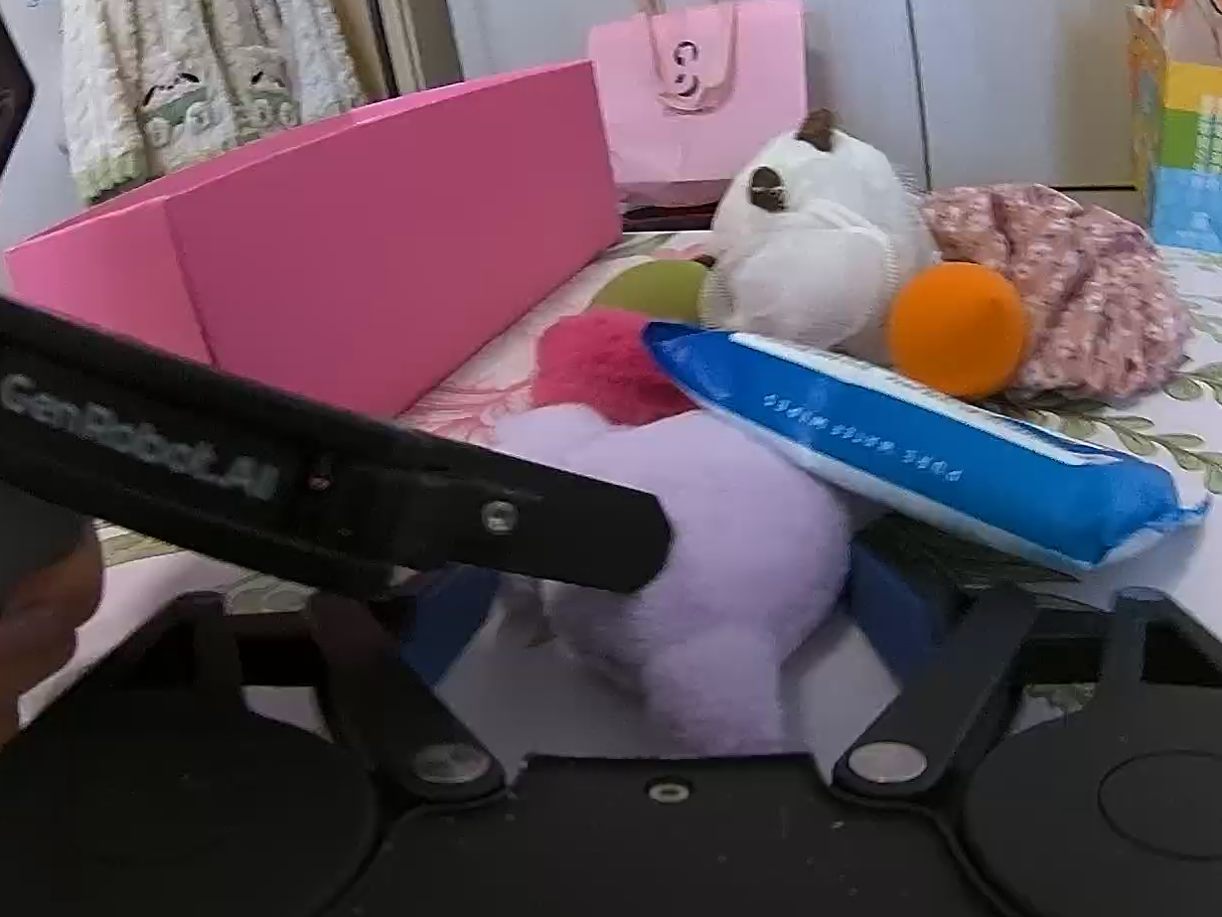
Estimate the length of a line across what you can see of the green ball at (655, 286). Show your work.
True size ≈ 3.2 cm
Edge pixels: (614, 279), (700, 294)
Apparent size = √((700 − 614)² + (294 − 279)²) = 87 px
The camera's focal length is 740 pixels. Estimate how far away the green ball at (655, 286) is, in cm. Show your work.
Distance = focal length × true size ÷ apparent size = 740 × 3.2 ÷ 87 = 27.2 cm
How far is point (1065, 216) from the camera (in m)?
0.212
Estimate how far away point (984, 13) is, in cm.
86.0
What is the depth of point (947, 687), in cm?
6.8
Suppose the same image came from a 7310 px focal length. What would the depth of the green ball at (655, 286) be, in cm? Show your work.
Distance = focal length × true size ÷ apparent size = 7310 × 3.2 ÷ 87 = 268.9 cm
